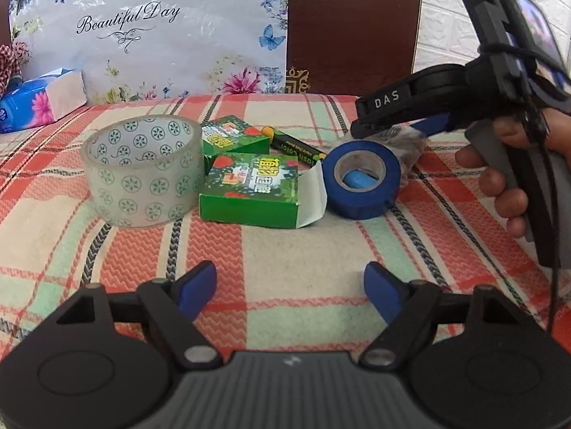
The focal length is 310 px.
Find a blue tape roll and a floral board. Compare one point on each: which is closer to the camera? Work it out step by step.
Blue tape roll: pixel (371, 203), depth ≈ 18.9 cm
Floral board: pixel (188, 15), depth ≈ 35.4 cm
Comparison: 18.9 < 35.4
Closer: blue tape roll
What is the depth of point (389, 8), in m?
0.378
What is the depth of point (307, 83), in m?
0.434
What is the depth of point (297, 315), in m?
0.135
